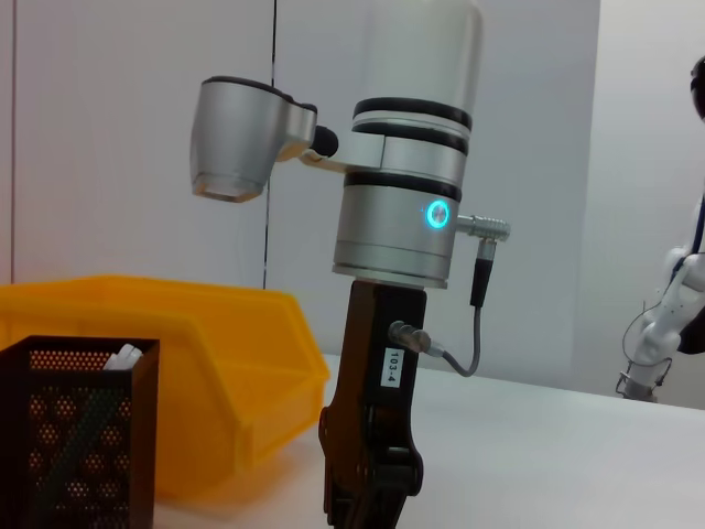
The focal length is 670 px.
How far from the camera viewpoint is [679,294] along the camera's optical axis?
173.3 cm

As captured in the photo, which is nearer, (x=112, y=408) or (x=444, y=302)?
(x=112, y=408)

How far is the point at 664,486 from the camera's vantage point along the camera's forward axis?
0.490m

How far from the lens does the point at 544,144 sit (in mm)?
778

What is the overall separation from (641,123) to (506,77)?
1.654 m

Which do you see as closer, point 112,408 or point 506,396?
point 112,408

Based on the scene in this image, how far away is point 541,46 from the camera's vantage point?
0.770 meters

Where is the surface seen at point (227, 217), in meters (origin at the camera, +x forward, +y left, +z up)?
(0.815, 0.143, 0.061)

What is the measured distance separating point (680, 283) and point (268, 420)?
1.591 meters

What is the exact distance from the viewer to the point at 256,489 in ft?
1.461

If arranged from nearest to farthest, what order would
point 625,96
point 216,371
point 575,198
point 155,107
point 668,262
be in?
point 216,371 → point 155,107 → point 575,198 → point 668,262 → point 625,96

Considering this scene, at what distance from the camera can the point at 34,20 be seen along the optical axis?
0.537 meters

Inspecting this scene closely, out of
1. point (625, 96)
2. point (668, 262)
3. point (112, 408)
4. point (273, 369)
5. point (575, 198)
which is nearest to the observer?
point (112, 408)

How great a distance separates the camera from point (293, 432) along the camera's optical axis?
0.467 meters

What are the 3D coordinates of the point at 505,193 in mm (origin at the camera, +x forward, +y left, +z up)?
(793, -188, 88)

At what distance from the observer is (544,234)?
2.572ft

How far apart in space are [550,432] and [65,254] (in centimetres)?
45.0

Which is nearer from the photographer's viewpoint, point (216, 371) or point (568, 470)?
point (216, 371)

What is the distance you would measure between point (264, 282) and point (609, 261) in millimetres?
1683

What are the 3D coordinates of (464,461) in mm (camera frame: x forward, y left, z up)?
(517, -91, -149)

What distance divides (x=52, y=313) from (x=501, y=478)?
1.076 ft

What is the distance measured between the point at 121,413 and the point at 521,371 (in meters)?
0.577

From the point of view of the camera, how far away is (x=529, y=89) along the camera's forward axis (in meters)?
0.778
